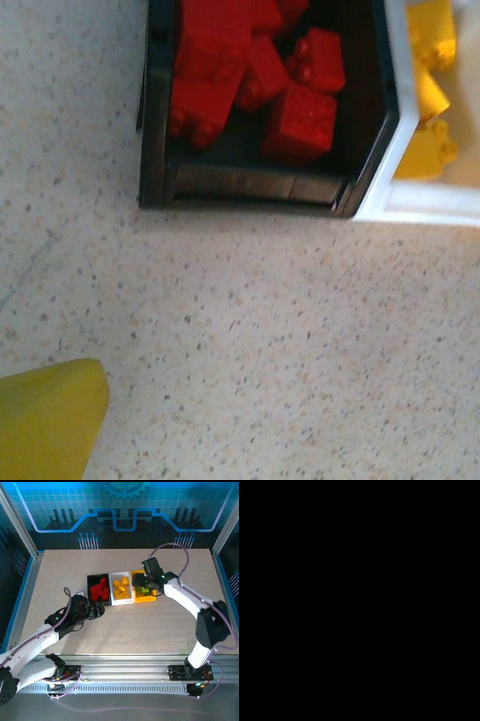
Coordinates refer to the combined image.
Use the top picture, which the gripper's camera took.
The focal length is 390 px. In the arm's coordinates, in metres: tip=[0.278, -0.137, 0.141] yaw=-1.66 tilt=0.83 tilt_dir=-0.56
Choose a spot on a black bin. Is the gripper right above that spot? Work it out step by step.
Black bin: at (244, 188)
Going straight down, the gripper lands at: (189, 355)
Error right in the picture ~ 0.014 m
Error up in the picture ~ 0.082 m
Picture right, in the arm's axes = (cos(yaw), sin(yaw)) = (cos(-1.66), sin(-1.66)) = (-0.089, -0.996)
Picture up, in the arm's axes = (-sin(yaw), cos(yaw)) = (0.996, -0.089)
Move = error right * picture right + error up * picture up = 0.014 * (-0.089, -0.996) + 0.082 * (0.996, -0.089) = (0.080, -0.021) m
Goal = tip + move = (0.278, -0.137) + (0.080, -0.021) = (0.358, -0.158) m
Distance to move = sqrt(0.080**2 + (-0.021)**2) = 0.083 m
Lined up (within 0.02 m)? 0.083 >= 0.02, so no
